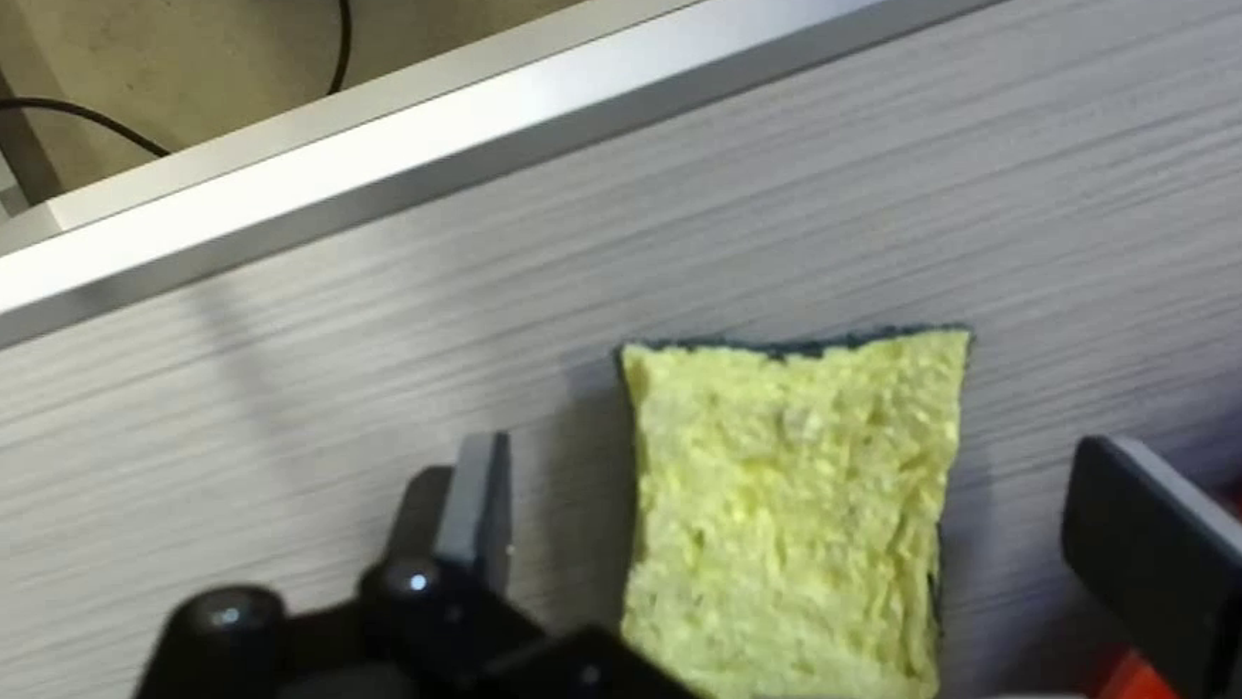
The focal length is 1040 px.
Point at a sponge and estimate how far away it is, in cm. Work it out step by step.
Pixel: (797, 440)
Edges: (637, 526), (938, 522)
Span in the image = √((938 - 637)² + (526 - 522)²) = 301 px
Physical span ≈ 4.5 cm
Distance from the camera = focal length · physical span / span in the image = 1040 · 4.5 / 301 = 15.5 cm
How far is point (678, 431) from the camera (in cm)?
15.4
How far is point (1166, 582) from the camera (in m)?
0.136
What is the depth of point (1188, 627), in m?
0.131
